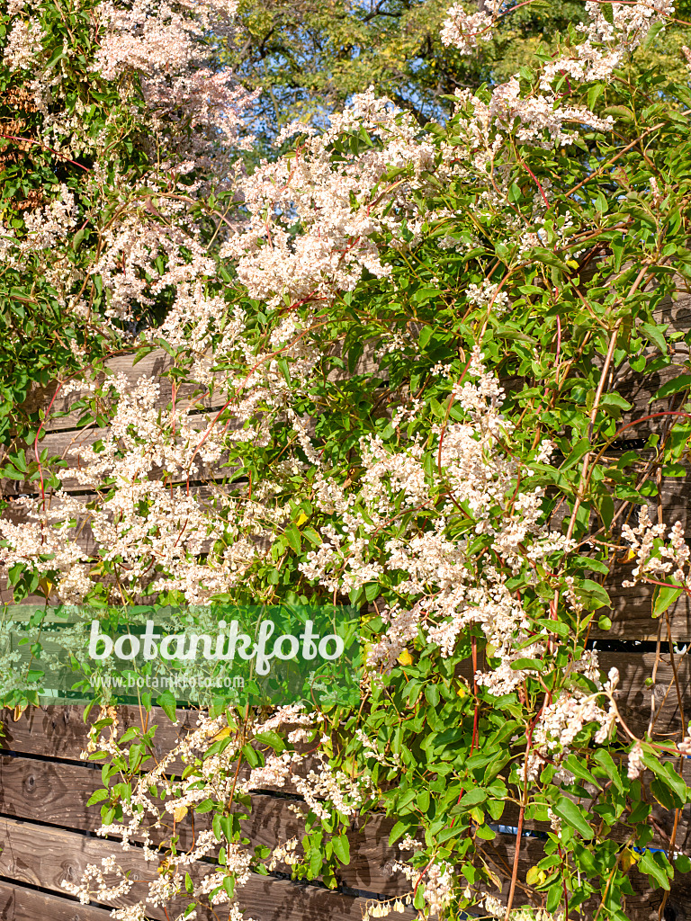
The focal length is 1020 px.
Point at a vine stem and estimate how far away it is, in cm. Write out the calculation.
Location: (592, 425)
Endpoints: (569, 540), (620, 318)
Size in the image = sqrt((620 - 569)^2 + (540 - 318)^2) = 228 px
True size ≈ 38.0 cm
Depth = focal length * true size / size in the image = 1020 * 38.0 / 228 = 170.0 cm
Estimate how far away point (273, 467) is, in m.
2.196
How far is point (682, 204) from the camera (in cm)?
172.3
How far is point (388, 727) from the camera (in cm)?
193.6
